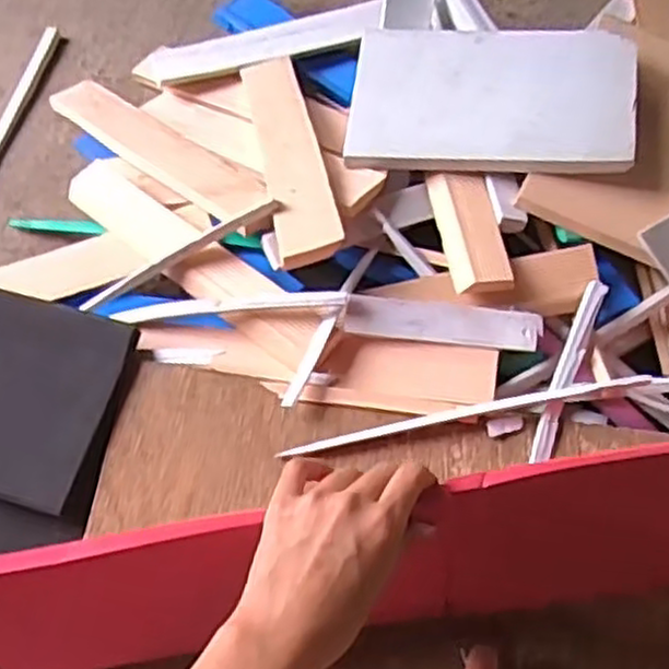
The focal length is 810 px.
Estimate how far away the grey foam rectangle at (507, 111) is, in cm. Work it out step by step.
Opposite edges: (350, 101), (637, 105)
True size ≈ 23.5 cm
Size in pixels = sqrt((637 - 350)^2 + (105 - 101)^2) = 287 px
Distance from the camera = focal length * true size / size in pixels = 810 * 23.5 / 287 = 66.3 cm
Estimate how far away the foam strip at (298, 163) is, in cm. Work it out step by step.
Opposite edges: (272, 59), (315, 262)
True size ≈ 17.5 cm
Size in pixels = sqrt((315 - 272)^2 + (262 - 59)^2) = 208 px
Distance from the camera = focal length * true size / size in pixels = 810 * 17.5 / 208 = 68.1 cm
